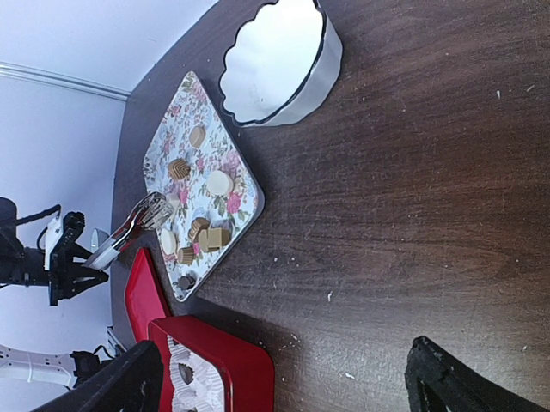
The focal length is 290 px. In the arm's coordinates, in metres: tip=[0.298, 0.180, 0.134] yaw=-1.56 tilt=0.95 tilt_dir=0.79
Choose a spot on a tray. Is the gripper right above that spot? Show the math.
Tray: pixel (185, 107)
Going straight down, the gripper lands at: (409, 307)
Offset right in the picture ≈ -0.313 m
Offset up in the picture ≈ 0.277 m
Picture right, in the arm's axes = (cos(yaw), sin(yaw)) = (cos(-1.56), sin(-1.56)) = (0.011, -1.000)
Picture up, in the arm's axes = (-sin(yaw), cos(yaw)) = (1.000, 0.011)
Move = offset right × picture right + offset up × picture up = -0.313 × (0.011, -1.000) + 0.277 × (1.000, 0.011) = (0.274, 0.316) m
New position = tip + move = (0.298, 0.180) + (0.274, 0.316) = (0.572, 0.496) m
Distance to move = √(0.274² + 0.316²) = 0.418 m
Lined up (within 0.02 m)? 0.418 ≥ 0.02, so no
